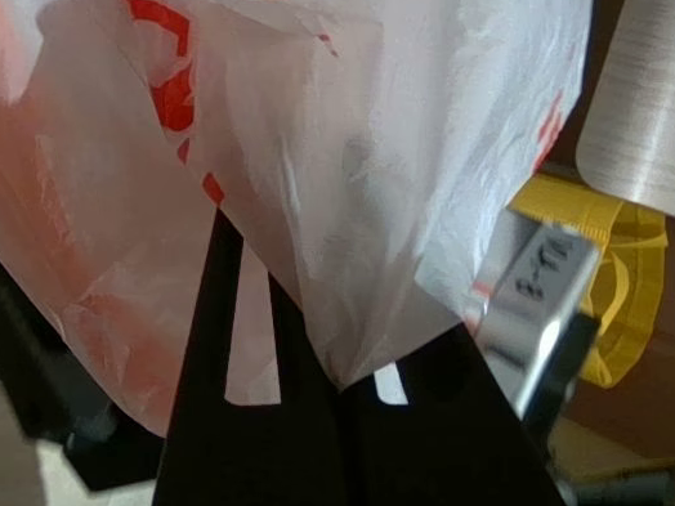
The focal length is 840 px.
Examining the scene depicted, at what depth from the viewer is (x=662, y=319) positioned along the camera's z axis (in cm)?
103.5

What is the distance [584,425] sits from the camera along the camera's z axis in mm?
1092

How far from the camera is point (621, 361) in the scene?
96.4 cm

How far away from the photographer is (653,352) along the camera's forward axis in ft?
3.412

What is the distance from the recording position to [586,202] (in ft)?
2.732

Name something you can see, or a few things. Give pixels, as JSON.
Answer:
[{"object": "thin translucent white red-printed bag", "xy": [193, 37]}]

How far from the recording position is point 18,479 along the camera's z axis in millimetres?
882

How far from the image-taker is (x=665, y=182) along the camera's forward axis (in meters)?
0.792
